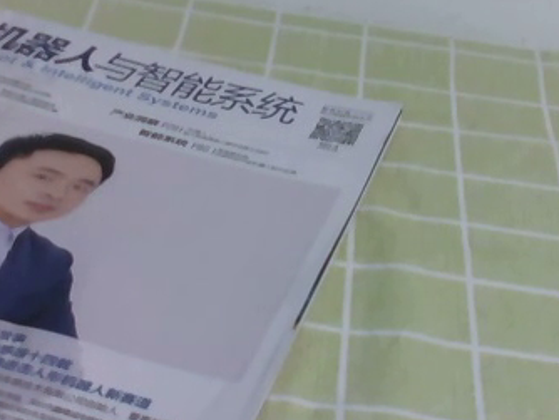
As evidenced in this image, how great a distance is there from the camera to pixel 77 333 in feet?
1.147

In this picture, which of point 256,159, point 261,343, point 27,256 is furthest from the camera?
point 256,159

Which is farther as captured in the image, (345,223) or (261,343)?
(345,223)

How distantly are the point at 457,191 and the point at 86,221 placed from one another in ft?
0.539

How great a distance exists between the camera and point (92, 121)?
1.524ft

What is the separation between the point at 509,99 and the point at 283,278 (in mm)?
204

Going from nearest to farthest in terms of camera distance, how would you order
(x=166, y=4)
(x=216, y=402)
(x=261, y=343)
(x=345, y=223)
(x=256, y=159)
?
(x=216, y=402) < (x=261, y=343) < (x=345, y=223) < (x=256, y=159) < (x=166, y=4)

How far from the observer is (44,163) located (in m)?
0.433

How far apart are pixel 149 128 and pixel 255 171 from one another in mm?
56

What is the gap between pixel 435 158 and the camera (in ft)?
1.560

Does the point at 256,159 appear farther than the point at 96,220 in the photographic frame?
Yes

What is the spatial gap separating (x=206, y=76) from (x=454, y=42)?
15.3cm

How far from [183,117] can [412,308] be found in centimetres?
15.6

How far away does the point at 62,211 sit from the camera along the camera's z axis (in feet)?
1.334

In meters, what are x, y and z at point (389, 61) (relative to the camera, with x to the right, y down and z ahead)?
(0.059, -0.079, 0.551)

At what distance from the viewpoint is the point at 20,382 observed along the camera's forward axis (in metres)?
0.327

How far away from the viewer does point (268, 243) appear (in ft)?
1.327

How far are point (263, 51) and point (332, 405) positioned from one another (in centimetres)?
25.6

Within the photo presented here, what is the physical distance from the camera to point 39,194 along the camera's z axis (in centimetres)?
41.4

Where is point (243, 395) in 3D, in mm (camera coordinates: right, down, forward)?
(-12, 62, 333)

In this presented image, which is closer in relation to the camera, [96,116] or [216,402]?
[216,402]

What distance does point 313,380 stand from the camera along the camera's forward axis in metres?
0.345

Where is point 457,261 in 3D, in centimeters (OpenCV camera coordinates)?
(7.3, 2.1, 41.1)
